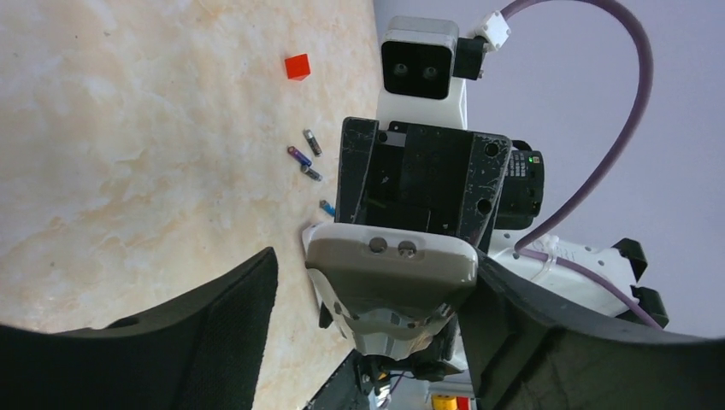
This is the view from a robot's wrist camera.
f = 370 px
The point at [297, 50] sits 0.507 m from the camera.
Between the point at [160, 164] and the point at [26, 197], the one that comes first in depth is the point at [26, 197].
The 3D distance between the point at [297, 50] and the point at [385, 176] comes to 0.347 m.
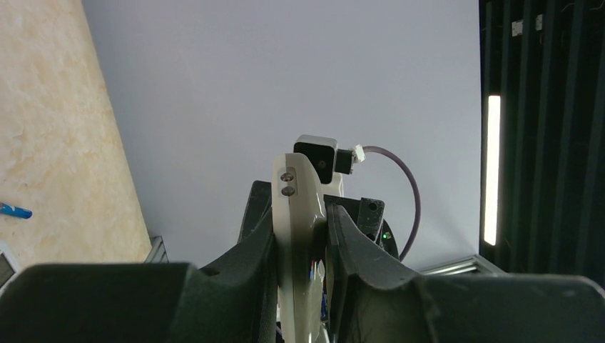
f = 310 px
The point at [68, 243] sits 0.422 m from the camera.
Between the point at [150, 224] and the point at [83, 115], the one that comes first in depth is the point at [83, 115].
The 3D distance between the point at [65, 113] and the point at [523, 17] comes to 2.386 m.
